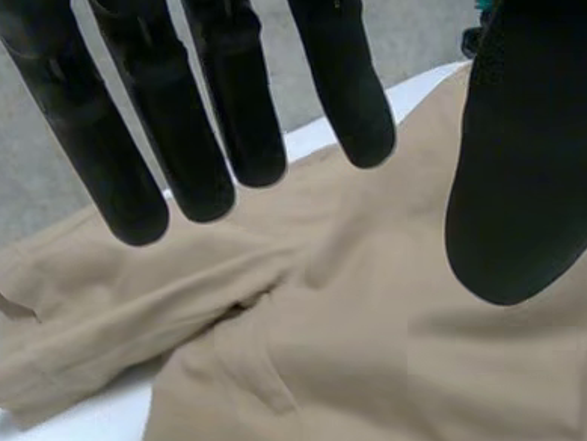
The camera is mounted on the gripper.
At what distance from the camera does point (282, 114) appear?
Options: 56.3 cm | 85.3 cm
85.3 cm

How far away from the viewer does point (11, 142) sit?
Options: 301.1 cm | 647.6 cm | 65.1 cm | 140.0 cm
65.1 cm

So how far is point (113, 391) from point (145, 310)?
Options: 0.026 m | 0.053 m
0.053 m

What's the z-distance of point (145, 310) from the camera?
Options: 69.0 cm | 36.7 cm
36.7 cm

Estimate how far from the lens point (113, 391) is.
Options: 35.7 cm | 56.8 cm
35.7 cm

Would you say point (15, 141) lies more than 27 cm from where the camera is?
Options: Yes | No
Yes

